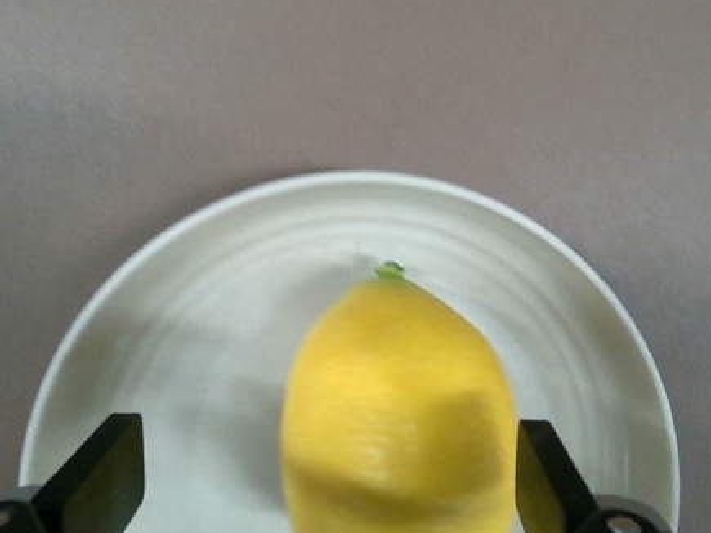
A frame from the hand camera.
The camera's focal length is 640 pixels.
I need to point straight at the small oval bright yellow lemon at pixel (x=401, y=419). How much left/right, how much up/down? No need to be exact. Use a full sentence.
To aim the arm at the small oval bright yellow lemon at pixel (x=401, y=419), jog it 2 centimetres to the right and 1 centimetre up.
